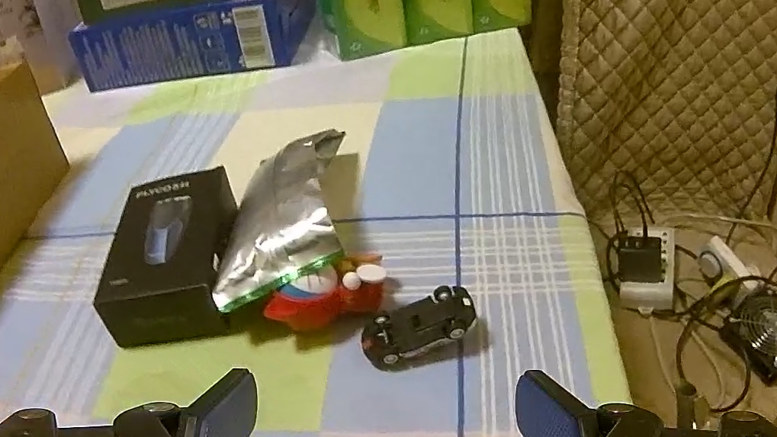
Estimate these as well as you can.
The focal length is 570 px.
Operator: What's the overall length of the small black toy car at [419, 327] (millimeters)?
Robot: The longest visible dimension of the small black toy car at [419, 327] is 68 mm.
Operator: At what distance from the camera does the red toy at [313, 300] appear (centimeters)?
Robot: The red toy at [313, 300] appears at a camera distance of 31.9 cm.
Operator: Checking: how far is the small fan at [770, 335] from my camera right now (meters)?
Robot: From the viewpoint of this photo, the small fan at [770, 335] is 0.617 m away.
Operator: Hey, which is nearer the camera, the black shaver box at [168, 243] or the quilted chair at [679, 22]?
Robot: Depth-wise, of the black shaver box at [168, 243] and the quilted chair at [679, 22], the nearer is the black shaver box.
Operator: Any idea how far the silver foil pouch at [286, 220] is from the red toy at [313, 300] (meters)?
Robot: A straight line from the silver foil pouch at [286, 220] to the red toy at [313, 300] would be 0.050 m long.
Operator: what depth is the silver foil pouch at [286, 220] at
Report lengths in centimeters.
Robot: The camera is separated from the silver foil pouch at [286, 220] by 33.1 cm.
